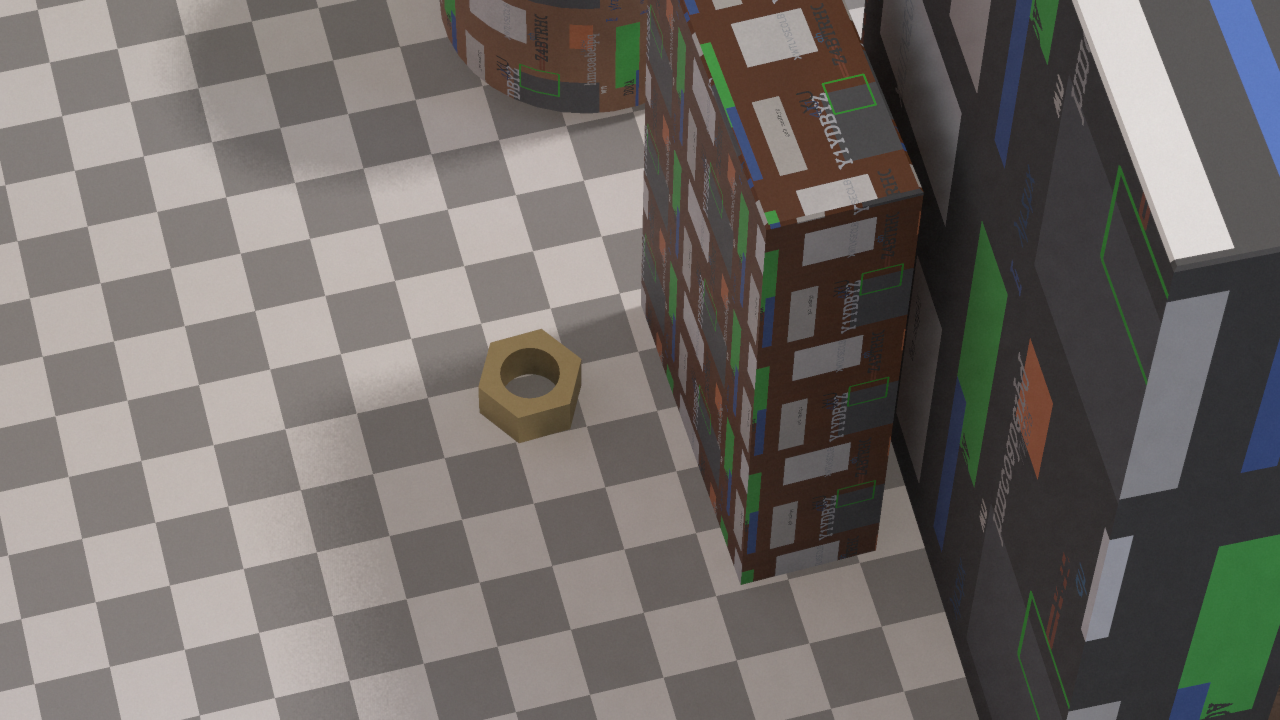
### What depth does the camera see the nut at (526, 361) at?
Around 1024 mm.

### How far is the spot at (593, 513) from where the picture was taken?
Around 1006 mm.

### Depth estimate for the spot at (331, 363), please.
Around 1030 mm.

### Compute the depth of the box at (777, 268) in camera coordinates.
Around 867 mm.

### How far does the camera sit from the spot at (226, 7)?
Around 1097 mm.

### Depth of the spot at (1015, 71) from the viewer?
Around 806 mm.

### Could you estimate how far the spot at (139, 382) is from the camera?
Around 1026 mm.

